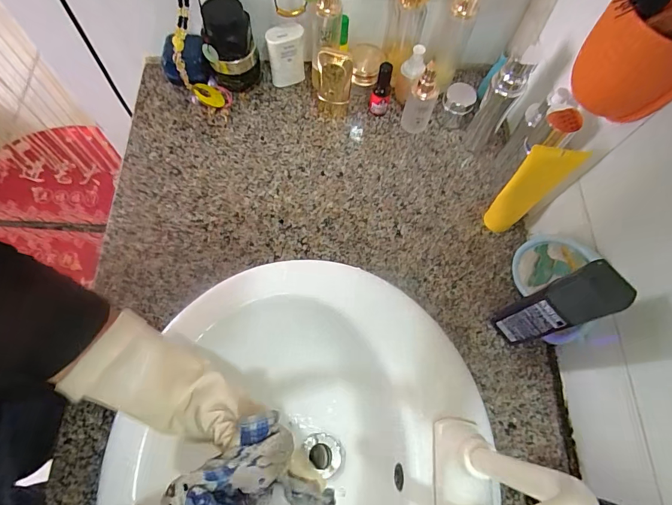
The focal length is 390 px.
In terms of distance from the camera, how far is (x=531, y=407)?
48.8cm

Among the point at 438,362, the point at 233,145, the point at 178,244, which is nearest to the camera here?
the point at 438,362

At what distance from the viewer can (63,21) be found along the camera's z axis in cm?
56.2

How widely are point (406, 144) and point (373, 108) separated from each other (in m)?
0.079

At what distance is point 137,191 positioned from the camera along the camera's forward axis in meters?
0.569

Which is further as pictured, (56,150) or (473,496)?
(56,150)

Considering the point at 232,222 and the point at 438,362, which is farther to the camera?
the point at 232,222

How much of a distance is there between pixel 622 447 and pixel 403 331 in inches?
9.63

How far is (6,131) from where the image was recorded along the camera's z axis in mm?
1065

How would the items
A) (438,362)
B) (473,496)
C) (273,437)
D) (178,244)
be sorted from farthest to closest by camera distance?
(178,244), (438,362), (473,496), (273,437)

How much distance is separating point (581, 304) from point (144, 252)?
52.2 cm

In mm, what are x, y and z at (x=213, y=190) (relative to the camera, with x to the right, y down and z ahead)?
(-181, -92, 576)

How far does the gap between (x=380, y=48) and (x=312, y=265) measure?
36.7 centimetres

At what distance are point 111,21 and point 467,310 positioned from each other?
68.4 centimetres

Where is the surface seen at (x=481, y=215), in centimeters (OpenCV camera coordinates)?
(21.4, -5.4, 58.7)

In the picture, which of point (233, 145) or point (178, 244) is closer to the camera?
point (178, 244)

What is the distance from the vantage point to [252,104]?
0.644 m

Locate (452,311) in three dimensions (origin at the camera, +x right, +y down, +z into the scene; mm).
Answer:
(155, 79, 530)

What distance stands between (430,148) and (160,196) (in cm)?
41.9

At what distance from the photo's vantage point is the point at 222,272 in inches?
20.96

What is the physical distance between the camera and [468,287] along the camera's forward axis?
54.2 centimetres

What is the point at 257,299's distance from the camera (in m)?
0.507

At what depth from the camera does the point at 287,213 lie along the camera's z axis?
22.58 inches
